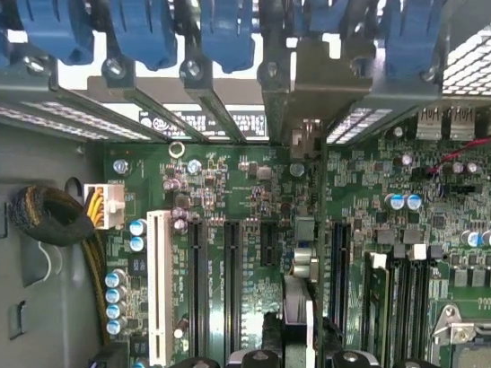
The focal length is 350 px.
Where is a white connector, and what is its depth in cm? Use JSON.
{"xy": [114, 192], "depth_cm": 18.9}
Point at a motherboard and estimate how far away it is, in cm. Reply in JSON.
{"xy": [447, 259], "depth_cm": 20.7}
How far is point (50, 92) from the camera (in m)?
0.094
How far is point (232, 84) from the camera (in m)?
0.098
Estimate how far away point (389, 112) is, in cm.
11.0
